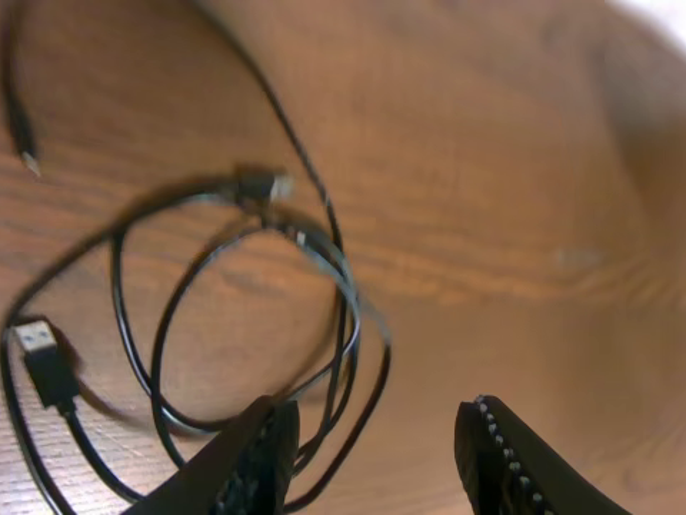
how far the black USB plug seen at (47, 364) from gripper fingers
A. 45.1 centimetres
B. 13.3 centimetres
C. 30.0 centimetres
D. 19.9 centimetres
D. 19.9 centimetres

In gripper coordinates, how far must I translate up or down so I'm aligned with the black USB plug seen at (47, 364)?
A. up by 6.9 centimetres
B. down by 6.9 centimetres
B. down by 6.9 centimetres

